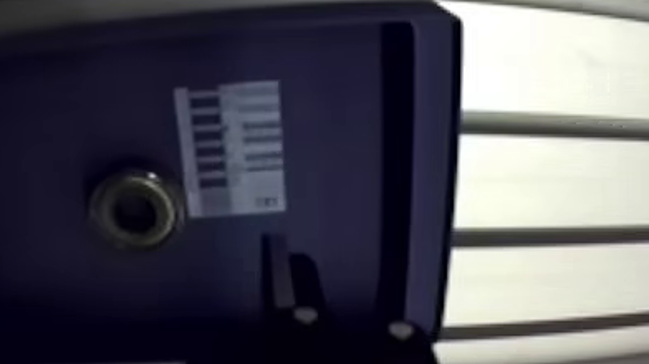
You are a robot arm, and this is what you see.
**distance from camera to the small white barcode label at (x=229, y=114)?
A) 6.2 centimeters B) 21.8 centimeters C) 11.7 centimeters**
B

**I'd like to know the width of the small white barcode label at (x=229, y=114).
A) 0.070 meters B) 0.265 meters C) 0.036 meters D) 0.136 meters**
C

